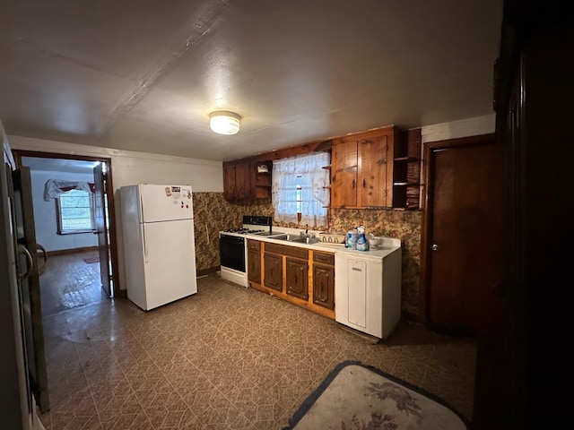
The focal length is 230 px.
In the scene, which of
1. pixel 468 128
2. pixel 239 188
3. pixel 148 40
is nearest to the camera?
pixel 148 40

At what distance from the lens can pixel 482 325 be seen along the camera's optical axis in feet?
8.02

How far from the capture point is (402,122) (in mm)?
2465

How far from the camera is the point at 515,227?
2.18 ft

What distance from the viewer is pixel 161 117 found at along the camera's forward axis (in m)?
2.22

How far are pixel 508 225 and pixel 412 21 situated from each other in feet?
3.29

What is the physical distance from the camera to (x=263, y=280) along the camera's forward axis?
144 inches

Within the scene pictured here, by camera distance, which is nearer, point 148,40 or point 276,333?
point 148,40

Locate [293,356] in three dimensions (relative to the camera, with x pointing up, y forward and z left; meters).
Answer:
(-1.34, 2.22, -0.06)

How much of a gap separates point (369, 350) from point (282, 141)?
267cm

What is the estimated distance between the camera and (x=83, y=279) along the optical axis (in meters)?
4.55

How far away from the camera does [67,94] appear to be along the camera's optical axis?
67.4 inches

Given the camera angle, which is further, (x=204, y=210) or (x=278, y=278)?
(x=204, y=210)

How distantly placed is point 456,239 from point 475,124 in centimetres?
119

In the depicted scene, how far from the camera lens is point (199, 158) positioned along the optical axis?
4.37 meters

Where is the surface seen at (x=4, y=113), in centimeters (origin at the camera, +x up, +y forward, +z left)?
(89, 204, 247)

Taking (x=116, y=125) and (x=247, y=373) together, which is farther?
(x=116, y=125)

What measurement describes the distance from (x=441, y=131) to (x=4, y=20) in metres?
3.26

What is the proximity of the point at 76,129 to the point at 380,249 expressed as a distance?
12.0 feet

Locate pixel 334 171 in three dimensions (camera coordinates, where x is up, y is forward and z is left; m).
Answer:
(0.57, 3.04, -0.61)

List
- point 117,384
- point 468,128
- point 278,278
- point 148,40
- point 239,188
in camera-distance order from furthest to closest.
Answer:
1. point 239,188
2. point 278,278
3. point 468,128
4. point 117,384
5. point 148,40

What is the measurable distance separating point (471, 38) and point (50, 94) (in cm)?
271

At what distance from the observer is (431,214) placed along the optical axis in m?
2.63
